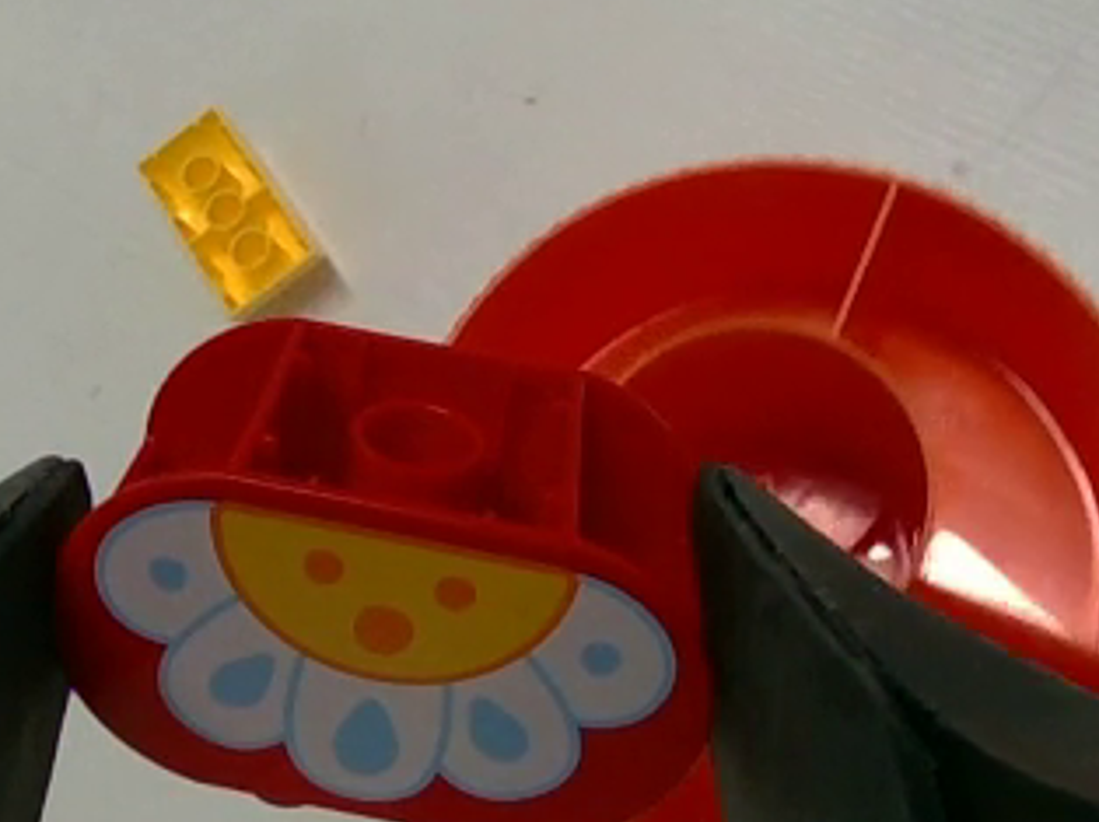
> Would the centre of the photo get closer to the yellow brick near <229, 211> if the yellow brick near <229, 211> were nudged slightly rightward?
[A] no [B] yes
B
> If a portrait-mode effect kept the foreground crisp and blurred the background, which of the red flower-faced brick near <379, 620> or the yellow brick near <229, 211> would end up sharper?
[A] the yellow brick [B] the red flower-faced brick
B
